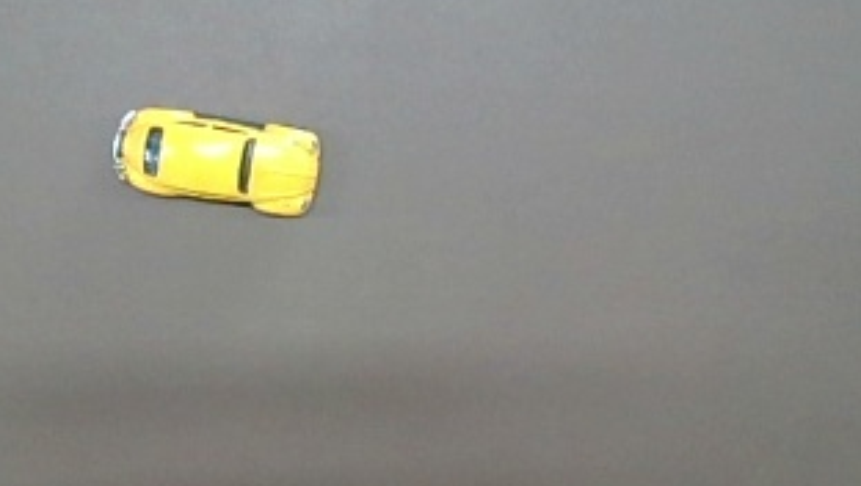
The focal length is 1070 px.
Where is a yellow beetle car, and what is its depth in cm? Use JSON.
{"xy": [177, 156], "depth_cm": 56.2}
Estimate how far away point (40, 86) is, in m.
0.587
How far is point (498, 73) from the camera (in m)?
0.588
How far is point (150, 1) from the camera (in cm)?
58.3
